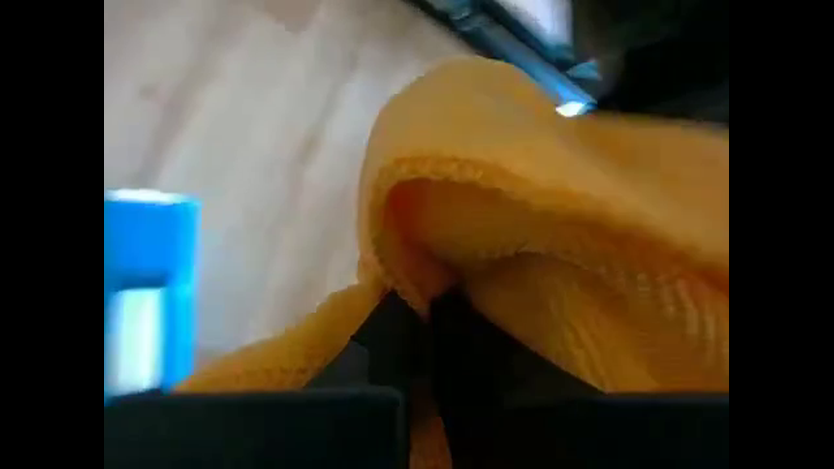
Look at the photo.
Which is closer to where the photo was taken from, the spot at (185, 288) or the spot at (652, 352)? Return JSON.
{"estimate": "spot at (652, 352)"}
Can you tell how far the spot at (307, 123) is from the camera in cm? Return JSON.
{"estimate_cm": 33.0}
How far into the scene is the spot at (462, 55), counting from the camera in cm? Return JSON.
{"estimate_cm": 44.6}
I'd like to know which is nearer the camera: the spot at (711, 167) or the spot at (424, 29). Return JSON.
{"estimate": "spot at (711, 167)"}
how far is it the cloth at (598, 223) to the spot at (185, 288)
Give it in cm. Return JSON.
{"estimate_cm": 21.9}
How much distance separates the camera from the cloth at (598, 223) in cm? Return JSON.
{"estimate_cm": 7.8}
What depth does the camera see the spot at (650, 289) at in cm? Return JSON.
{"estimate_cm": 8.0}
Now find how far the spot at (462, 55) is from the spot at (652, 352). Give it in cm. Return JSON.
{"estimate_cm": 42.1}
